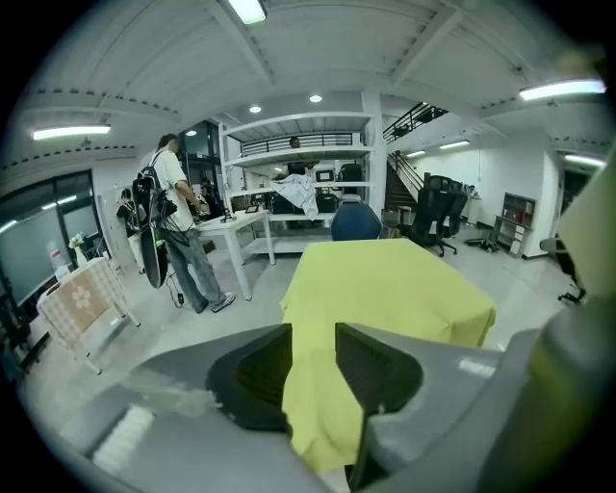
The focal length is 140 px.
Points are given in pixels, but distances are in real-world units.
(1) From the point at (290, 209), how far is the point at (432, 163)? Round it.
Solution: It's about 5.7 m.
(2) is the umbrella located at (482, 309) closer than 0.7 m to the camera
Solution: No umbrella in view, so I can't say.
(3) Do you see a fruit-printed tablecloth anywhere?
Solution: no
